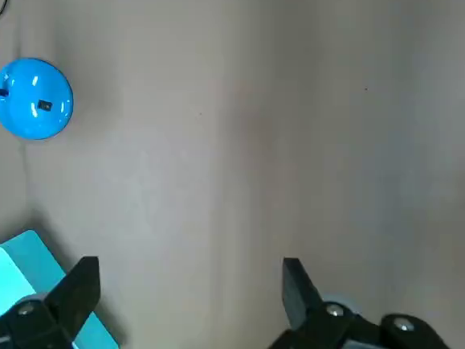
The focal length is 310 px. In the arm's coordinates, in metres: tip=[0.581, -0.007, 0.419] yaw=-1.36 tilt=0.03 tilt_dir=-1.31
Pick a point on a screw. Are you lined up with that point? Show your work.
Screw: pixel (401, 323)
Where the gripper would land: (201, 160)
Gap right in the image ≈ 0.062 m
Gap up in the image ≈ 0.012 m (measured parallel to the ground, though from here the point appears below the landing spot)
Image right, in the arm's axes = (cos(yaw), sin(yaw)) = (cos(-1.36), sin(-1.36)) = (0.209, -0.978)
Image up, in the arm's axes = (-sin(yaw), cos(yaw)) = (0.978, 0.209)
Move = gap right × image right + gap up × image up = 0.062 × (0.209, -0.978) + 0.012 × (0.978, 0.209) = (0.025, -0.058) m
Goal = tip + move = (0.581, -0.007) + (0.025, -0.058) = (0.606, -0.065) m
Distance to move = √(0.025² + (-0.058)²) = 0.063 m
Lined up (within 0.02 m)? 0.063 ≥ 0.02, so no
